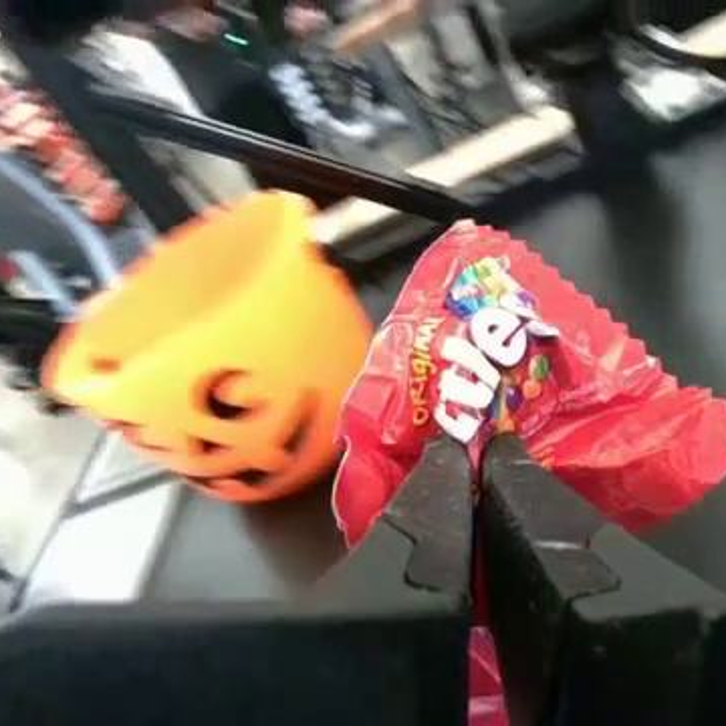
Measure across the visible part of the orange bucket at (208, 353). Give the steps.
Physical size ≈ 15.7 cm
Edges: (156, 461), (308, 226)
Size in pixels = √((308 - 156)² + (461 - 226)²) = 280 px
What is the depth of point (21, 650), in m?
0.035
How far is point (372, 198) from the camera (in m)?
0.543
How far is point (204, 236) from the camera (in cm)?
44.7
